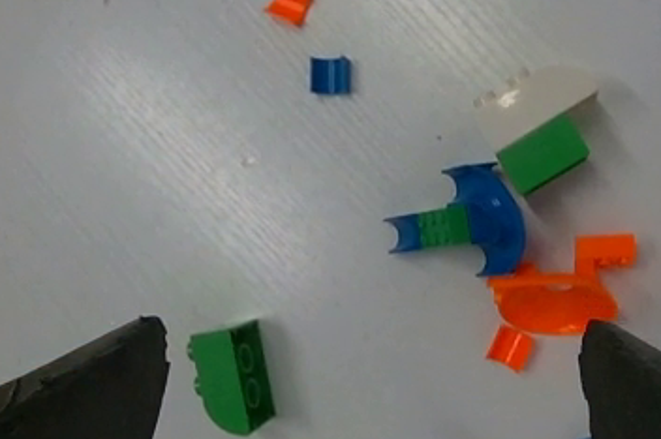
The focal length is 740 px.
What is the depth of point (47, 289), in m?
0.37
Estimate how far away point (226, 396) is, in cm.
32.1
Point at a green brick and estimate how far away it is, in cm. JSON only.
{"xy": [554, 147], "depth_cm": 28.6}
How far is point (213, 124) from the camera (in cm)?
34.8
